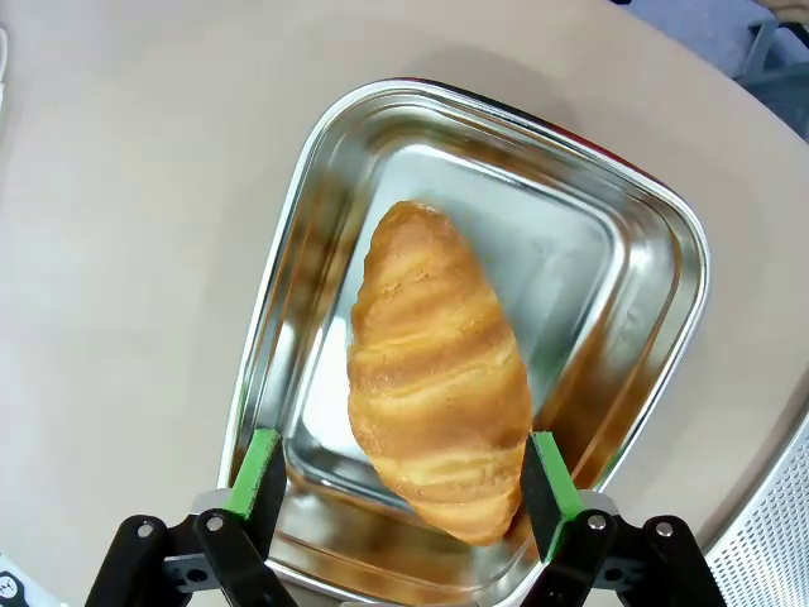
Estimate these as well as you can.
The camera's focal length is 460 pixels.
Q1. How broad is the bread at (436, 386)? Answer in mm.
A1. The real width of the bread at (436, 386) is roughly 62 mm.

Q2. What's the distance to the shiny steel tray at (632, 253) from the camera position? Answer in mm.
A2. Looking through the camera, the shiny steel tray at (632, 253) is about 162 mm away.

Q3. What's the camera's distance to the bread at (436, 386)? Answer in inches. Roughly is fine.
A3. The estimated depth of the bread at (436, 386) from the camera is 6 in.

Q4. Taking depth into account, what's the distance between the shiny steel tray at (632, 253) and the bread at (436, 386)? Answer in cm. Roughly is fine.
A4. The shiny steel tray at (632, 253) and the bread at (436, 386) sit about 9 cm from each other.

